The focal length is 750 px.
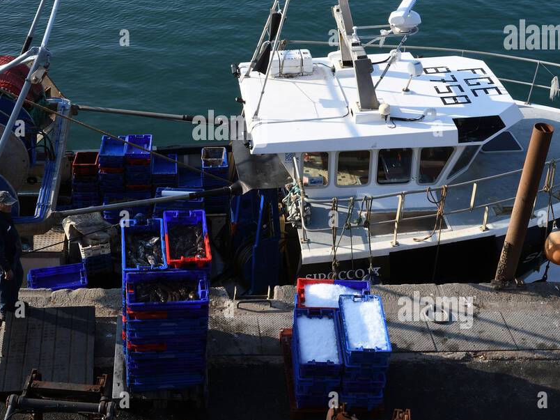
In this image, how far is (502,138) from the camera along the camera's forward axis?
1269cm

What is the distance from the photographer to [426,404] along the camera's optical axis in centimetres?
848

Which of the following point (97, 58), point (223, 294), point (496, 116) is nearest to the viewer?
point (223, 294)

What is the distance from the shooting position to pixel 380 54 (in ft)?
44.3

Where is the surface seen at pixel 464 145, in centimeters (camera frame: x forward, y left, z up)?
(1151, -278, 97)

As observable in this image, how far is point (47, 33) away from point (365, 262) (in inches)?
227

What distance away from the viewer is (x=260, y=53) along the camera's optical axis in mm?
12588

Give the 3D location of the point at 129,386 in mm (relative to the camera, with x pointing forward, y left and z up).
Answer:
(7927, 1576, -1845)

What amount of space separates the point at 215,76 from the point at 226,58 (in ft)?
2.92

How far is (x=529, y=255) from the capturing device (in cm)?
1203

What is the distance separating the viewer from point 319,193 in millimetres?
11770

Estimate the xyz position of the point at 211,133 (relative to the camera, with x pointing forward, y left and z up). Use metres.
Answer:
(16.63, 1.53, 1.71)

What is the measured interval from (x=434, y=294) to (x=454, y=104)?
336 centimetres

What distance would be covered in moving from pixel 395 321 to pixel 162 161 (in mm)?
5303

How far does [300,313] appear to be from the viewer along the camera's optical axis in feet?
27.3

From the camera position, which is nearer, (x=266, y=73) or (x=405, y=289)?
(x=405, y=289)

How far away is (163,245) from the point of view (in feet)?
28.4

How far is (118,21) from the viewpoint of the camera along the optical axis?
2305 centimetres

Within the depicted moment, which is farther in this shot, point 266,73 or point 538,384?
point 266,73

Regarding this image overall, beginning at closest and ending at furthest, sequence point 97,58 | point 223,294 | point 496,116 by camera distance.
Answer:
point 223,294
point 496,116
point 97,58

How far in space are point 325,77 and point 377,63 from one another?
1.02 metres

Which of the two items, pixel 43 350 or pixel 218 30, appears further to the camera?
pixel 218 30

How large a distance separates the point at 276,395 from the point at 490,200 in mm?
5442
